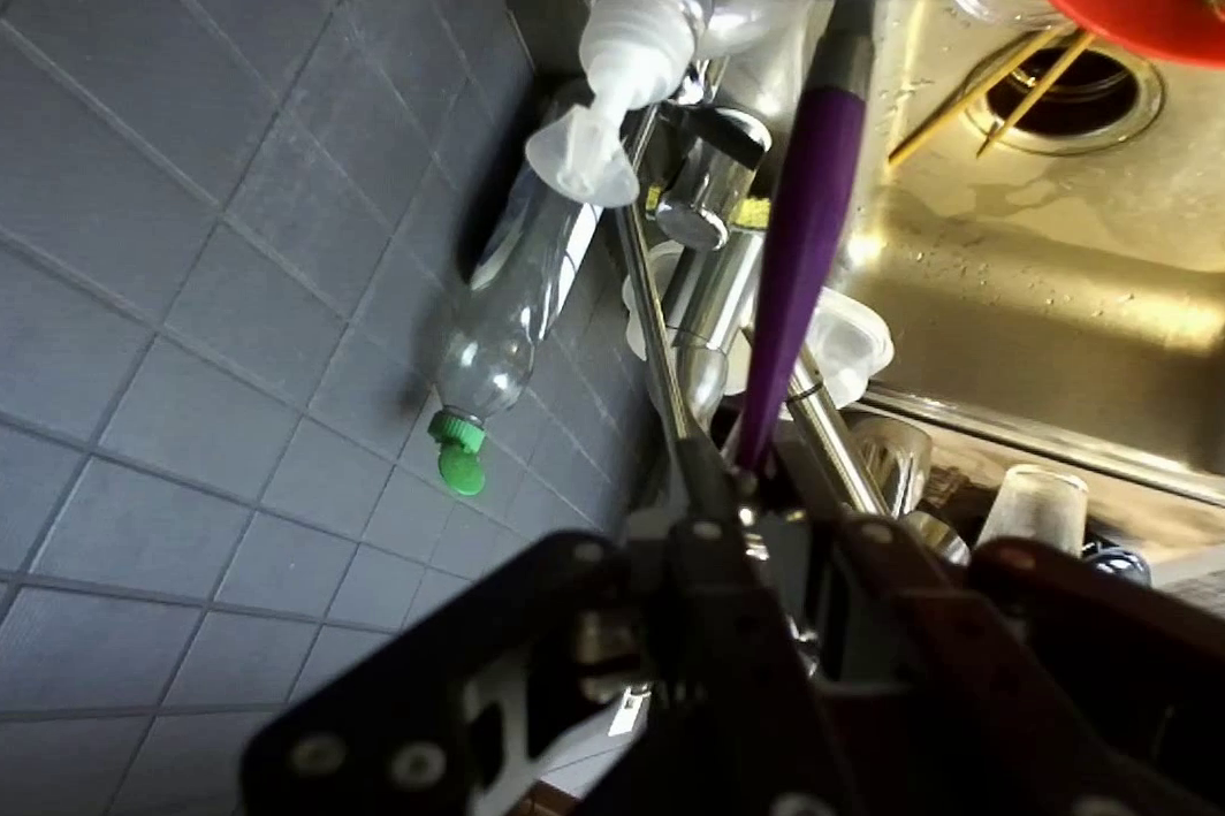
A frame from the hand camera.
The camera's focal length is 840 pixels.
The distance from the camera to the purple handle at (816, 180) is 13.6 centimeters.
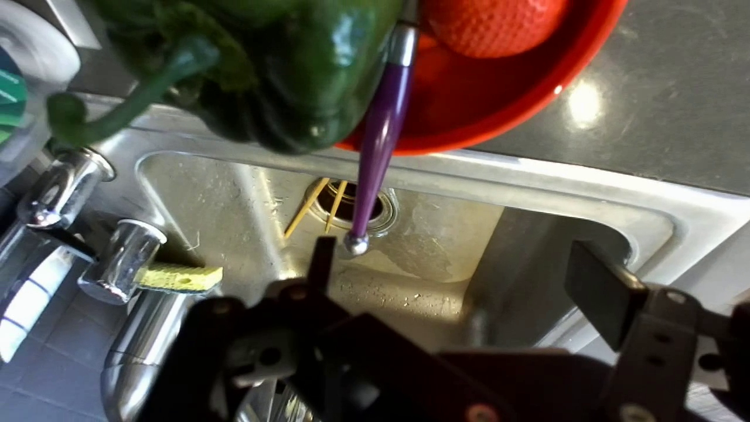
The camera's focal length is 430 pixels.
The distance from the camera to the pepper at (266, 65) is 10.4 centimeters.
